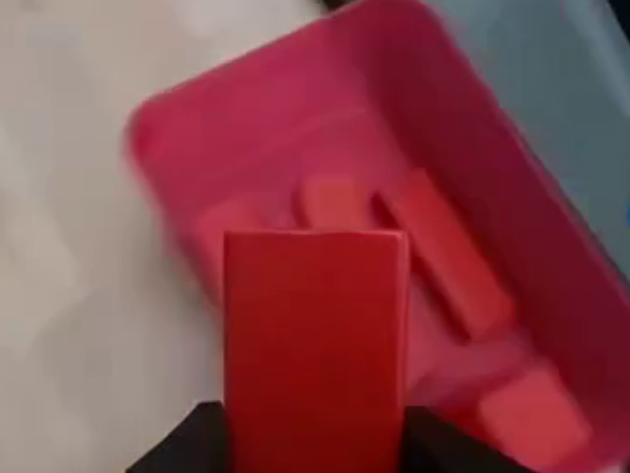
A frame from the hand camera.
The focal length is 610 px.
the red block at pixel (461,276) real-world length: 7cm
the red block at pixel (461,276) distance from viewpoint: 25cm
